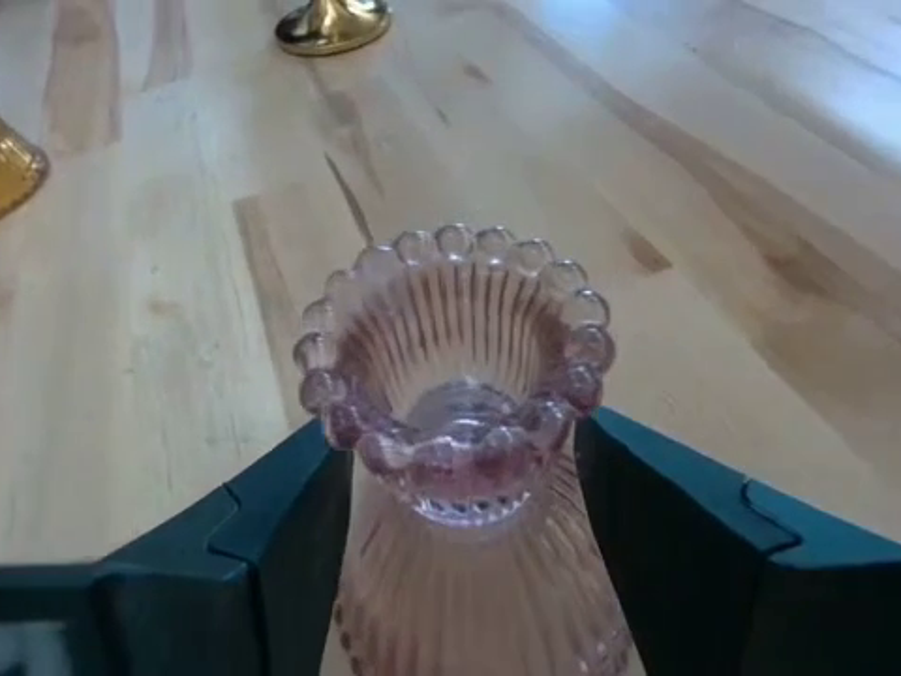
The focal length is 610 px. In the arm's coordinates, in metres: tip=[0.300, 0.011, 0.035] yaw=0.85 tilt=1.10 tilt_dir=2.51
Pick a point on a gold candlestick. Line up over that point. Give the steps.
Gold candlestick: pixel (329, 27)
Where the gripper would land: (500, 547)
Offset right in the picture ≈ -0.067 m
Offset up in the picture ≈ 0.285 m
Picture right, in the arm's axes = (cos(yaw), sin(yaw)) = (cos(0.85), sin(0.85)) = (0.660, 0.751)
Picture up, in the arm's axes = (-sin(yaw), cos(yaw)) = (-0.751, 0.660)
Move = offset right × picture right + offset up × picture up = -0.067 × (0.660, 0.751) + 0.285 × (-0.751, 0.660) = (-0.258, 0.138) m
New position = tip + move = (0.300, 0.011) + (-0.258, 0.138) = (0.042, 0.149) m
Length of the move = √((-0.258)² + 0.138²) = 0.293 m
Lined up before moving (within 0.02 m)? 0.293 ≥ 0.02, so no
